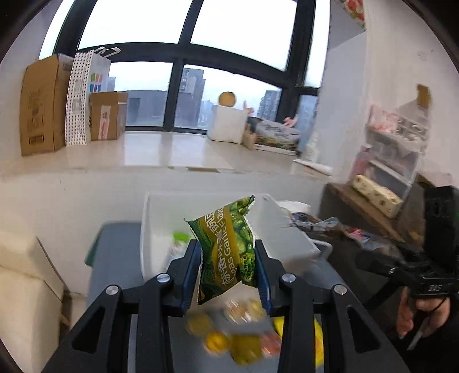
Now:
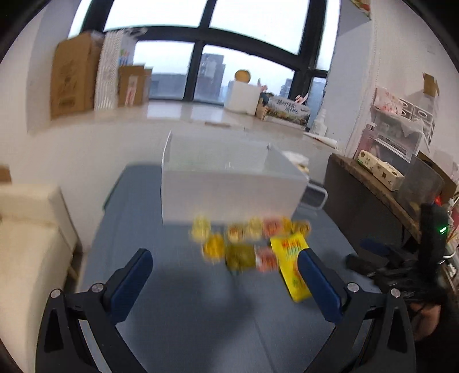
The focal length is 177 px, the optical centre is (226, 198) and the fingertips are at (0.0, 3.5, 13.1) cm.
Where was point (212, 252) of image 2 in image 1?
[215, 346]
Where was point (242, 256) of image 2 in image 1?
[249, 354]
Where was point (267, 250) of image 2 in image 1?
[273, 336]
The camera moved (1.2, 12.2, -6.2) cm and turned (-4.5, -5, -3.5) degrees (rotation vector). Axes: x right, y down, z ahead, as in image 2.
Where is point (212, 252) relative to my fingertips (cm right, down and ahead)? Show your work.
Same point in image 1: (215, 346)
Lens distortion: too large to triangulate
Depth by eye ≈ 27.9 cm
Right of the camera ≈ -2.3 cm
Down from the camera ≈ 8.7 cm
From the fingertips = (right, down, depth) - fingertips = (-2.3, 8.7, 27.9) - (0.0, 3.5, 13.1) = (-2.3, 5.2, 14.8) cm
Would the fingertips close on that exact spot? no
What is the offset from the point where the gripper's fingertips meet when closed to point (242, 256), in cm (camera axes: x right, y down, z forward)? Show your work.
Same point in image 1: (249, 354)
Lens distortion: too large to triangulate
Depth by eye ≈ 25.9 cm
Right of the camera ≈ 2.5 cm
Down from the camera ≈ 8.8 cm
From the fingertips = (right, down, depth) - fingertips = (2.5, 8.8, 25.9) - (0.0, 3.5, 13.1) = (2.5, 5.3, 12.8) cm
Would the fingertips close on that exact spot? no
